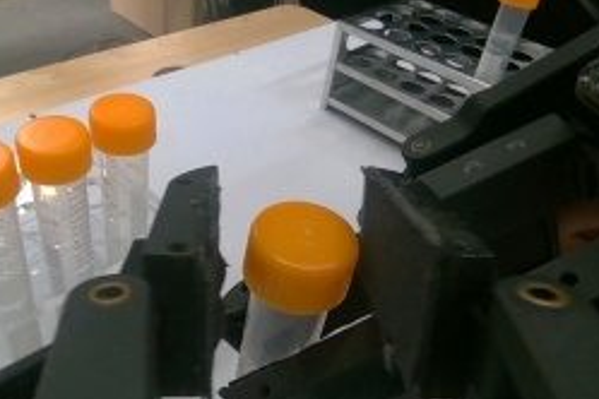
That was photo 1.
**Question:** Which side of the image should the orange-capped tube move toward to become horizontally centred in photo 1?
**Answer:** Right.

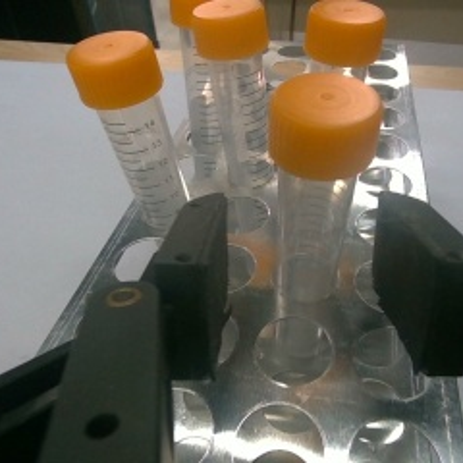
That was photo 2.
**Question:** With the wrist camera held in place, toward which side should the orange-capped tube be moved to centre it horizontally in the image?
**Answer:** Left.

